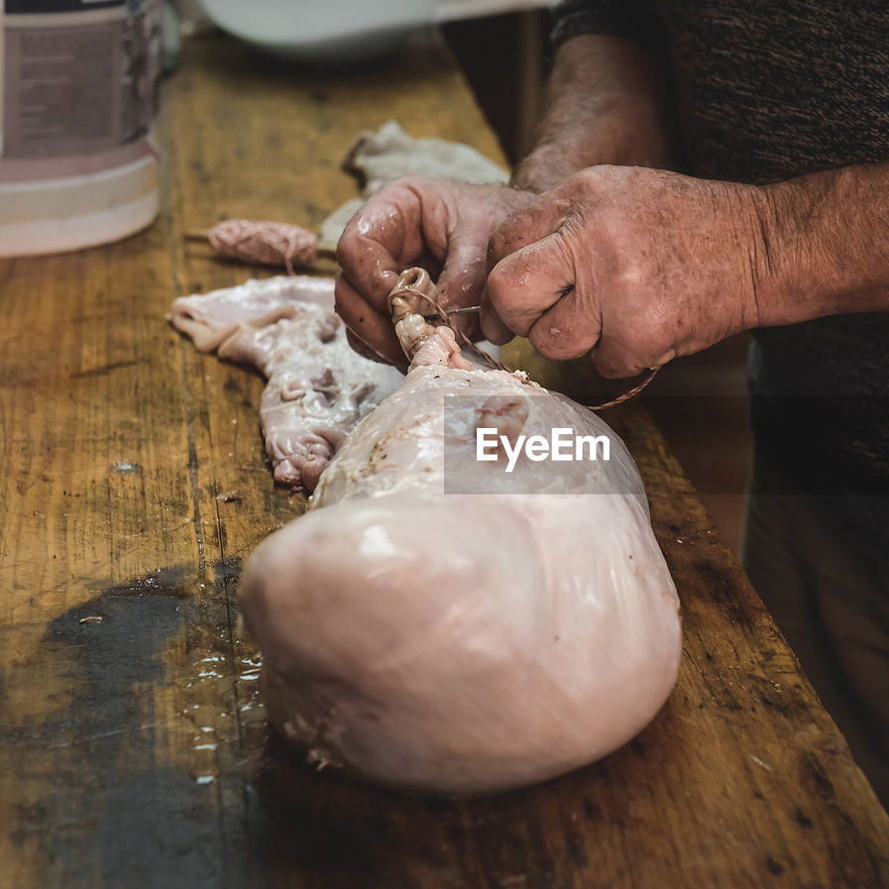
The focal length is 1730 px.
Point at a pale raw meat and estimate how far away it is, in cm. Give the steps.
Pixel: (463, 595)
Endpoints: (402, 785), (531, 386)
Span in the image = √((531 - 402)² + (785 - 386)²) = 419 px
Real span ≈ 17.0 cm
Depth = focal length × real span / span in the image = 1730 × 17.0 / 419 = 70.2 cm
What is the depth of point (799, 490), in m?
1.014
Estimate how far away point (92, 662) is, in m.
0.754
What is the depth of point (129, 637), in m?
0.768
